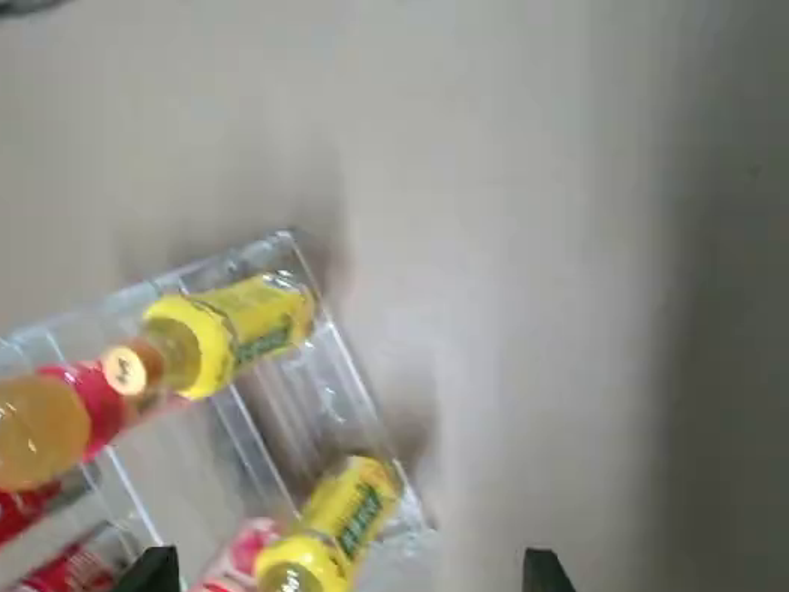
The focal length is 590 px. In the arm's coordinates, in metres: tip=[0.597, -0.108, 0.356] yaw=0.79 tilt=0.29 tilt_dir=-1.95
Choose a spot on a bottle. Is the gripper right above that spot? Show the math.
Bottle: pixel (197, 338)
Going straight down, the gripper lands at: (494, 332)
Error right in the image: about -0.167 m
Error up in the image: about 0.019 m
Image right, in the arm's axes = (cos(yaw), sin(yaw)) = (cos(0.79), sin(0.79)) = (0.704, 0.710)
Image up, in the arm's axes = (-sin(yaw), cos(yaw)) = (-0.710, 0.704)
Move = error right * image right + error up * image up = -0.167 * (0.704, 0.710) + 0.019 * (-0.710, 0.704) = (-0.131, -0.105) m
New position = tip + move = (0.597, -0.108) + (-0.131, -0.105) = (0.466, -0.213) m
Distance to move = sqrt((-0.131)^2 + (-0.105)^2) = 0.168 m
Lined up (within 0.02 m)? 0.168 >= 0.02, so no
